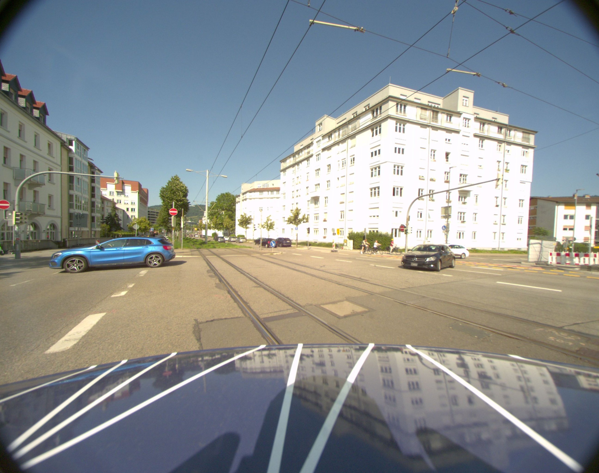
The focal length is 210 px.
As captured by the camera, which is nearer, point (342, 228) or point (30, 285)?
point (30, 285)

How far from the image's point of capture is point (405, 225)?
93.0 ft

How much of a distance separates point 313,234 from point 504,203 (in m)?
32.3

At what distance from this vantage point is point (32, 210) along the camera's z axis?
867 inches

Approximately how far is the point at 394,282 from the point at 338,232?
2235cm

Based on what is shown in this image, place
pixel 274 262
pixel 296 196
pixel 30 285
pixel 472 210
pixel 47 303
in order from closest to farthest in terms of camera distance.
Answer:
pixel 47 303
pixel 30 285
pixel 274 262
pixel 472 210
pixel 296 196

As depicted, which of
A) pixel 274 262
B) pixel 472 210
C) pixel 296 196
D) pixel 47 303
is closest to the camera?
pixel 47 303

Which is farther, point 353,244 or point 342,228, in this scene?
point 342,228

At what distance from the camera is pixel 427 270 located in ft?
35.6

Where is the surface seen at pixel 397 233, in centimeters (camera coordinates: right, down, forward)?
(1305, -73, 2836)

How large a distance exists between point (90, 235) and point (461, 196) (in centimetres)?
6297

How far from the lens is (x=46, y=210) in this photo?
78.8 ft

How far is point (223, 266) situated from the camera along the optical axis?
36.8ft

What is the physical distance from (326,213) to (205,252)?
2300cm

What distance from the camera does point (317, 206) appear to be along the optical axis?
42863 mm

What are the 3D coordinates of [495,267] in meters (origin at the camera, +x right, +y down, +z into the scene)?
(13.62, 2.02, 14.70)

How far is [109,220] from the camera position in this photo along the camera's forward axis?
72260 millimetres

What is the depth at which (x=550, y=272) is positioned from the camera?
496 inches

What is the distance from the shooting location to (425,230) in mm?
29330

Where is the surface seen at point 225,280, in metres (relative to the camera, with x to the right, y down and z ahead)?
(-2.79, 1.56, 7.81)

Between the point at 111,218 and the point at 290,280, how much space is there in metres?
90.8

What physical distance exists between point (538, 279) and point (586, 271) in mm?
4587

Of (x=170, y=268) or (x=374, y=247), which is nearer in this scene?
(x=170, y=268)
